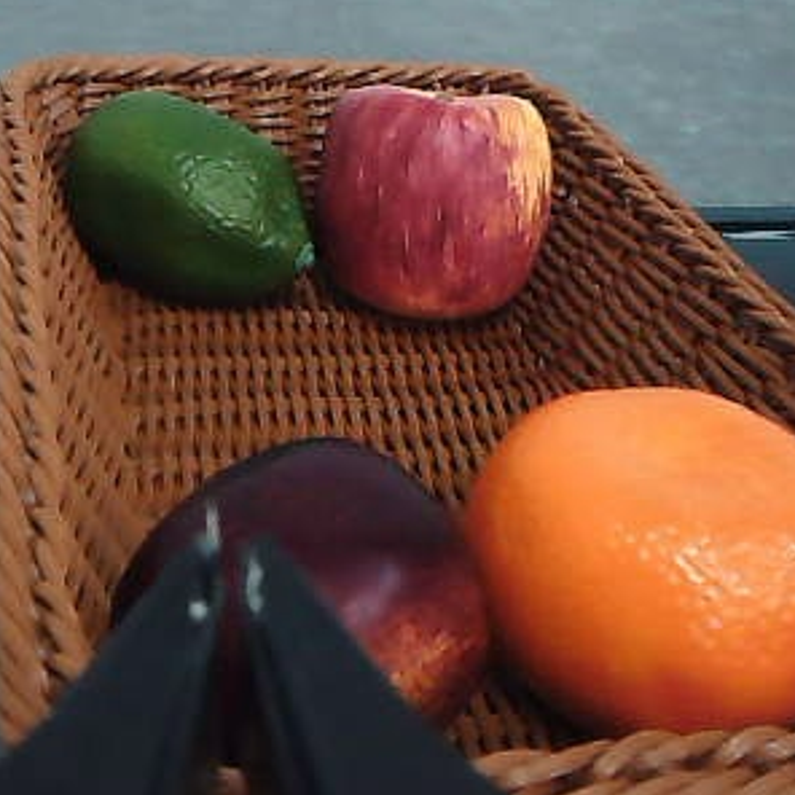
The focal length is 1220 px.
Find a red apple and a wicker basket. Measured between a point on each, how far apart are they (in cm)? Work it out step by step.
Red apple: pixel (436, 183), depth ≈ 34.2 cm
Wicker basket: pixel (127, 393), depth ≈ 33.9 cm
Gap across the image ≈ 10.4 cm
Depth gap = 34.2 - 33.9 = 0.3 cm
Distance = √(gap across the image² + depth gap²) = √(10.4² + 0.3²) = 10.4 cm
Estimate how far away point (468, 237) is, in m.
0.346
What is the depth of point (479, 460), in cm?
32.8
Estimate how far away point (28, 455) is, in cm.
23.0
